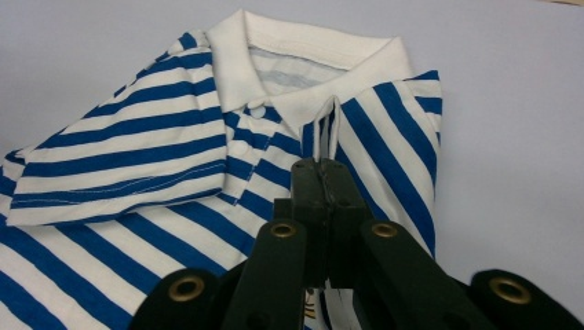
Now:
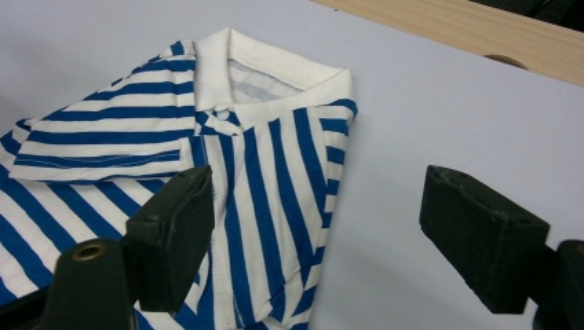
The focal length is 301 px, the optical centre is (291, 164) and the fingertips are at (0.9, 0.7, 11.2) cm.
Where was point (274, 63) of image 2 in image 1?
[306, 44]
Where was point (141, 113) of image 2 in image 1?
[157, 124]
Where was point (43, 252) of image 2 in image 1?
[65, 314]
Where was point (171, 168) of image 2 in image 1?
[209, 185]
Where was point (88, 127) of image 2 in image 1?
[96, 149]
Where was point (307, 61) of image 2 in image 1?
[345, 35]
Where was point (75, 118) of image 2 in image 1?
[77, 142]
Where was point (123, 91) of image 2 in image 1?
[130, 101]
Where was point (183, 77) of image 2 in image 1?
[201, 74]
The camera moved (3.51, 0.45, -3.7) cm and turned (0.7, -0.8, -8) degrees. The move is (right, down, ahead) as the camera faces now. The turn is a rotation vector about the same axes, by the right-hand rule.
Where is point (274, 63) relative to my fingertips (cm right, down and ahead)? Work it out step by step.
In image 1: (306, 44)
Lens distortion: small
Without the rotation = (306, 44) rotated by (-0.7, 0.8, 8) degrees = (326, 52)
Shift in x = 326 - 274 = 52 px
Pixels from centre = 326 - 291 = 35 px
Depth = (focal length · move right - pixels from centre · move ahead) / shift = (301 · 3.51 - 35 · (-3.7)) / 52 = (1056.51 - (-129.5)) / 52 = 1186.01 / 52 = 22.8 cm
Right of the camera = (x - centre x) · depth / focal length = (274 - 291) · 22.8 / 301 = -1.3 cm
Down from the camera = (y - centre y) · depth / focal length = (63 - 164) · 22.8 / 301 = -7.7 cm
Offset = (right, down, depth) - fingertips = (-1.3, -7.7, 22.8) - (0.9, 0.7, 11.2) = (-2.2, -8.4, 11.6) cm
Between the fingers? no
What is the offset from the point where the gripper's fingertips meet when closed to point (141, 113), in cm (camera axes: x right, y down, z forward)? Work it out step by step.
In image 1: (157, 124)
Lens distortion: small
Without the rotation = (157, 124) rotated by (-0.7, 0.8, 8) degrees = (169, 110)
Shift in x = 169 - 141 = 28 px
Pixels from centre = 169 - 291 = -122 px
Depth = (focal length · move right - pixels from centre · move ahead) / shift = (301 · 3.51 - (-122) · (-3.7)) / 28 = (1056.51 - 451.4) / 28 = 605.11 / 28 = 21.6 cm
Right of the camera = (x - centre x) · depth / focal length = (141 - 291) · 21.6 / 301 = -10.8 cm
Down from the camera = (y - centre y) · depth / focal length = (113 - 164) · 21.6 / 301 = -3.7 cm
Offset = (right, down, depth) - fingertips = (-10.8, -3.7, 21.6) - (0.9, 0.7, 11.2) = (-11.7, -4.4, 10.4) cm
Between the fingers? no
